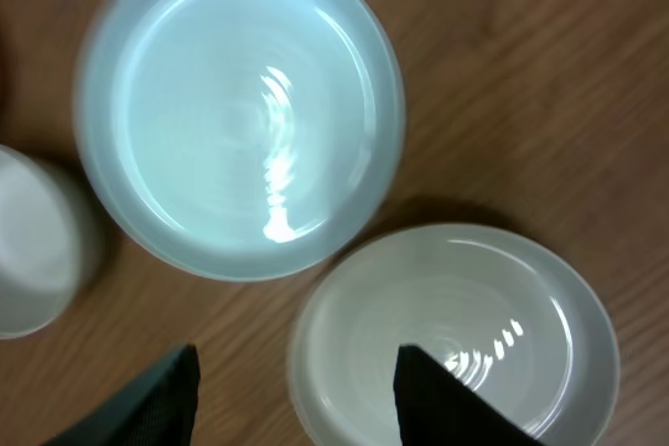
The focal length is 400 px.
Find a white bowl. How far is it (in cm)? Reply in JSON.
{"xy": [455, 289], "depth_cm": 25.2}
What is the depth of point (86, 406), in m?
0.317
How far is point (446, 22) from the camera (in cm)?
22.6
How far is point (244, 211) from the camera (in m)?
0.265
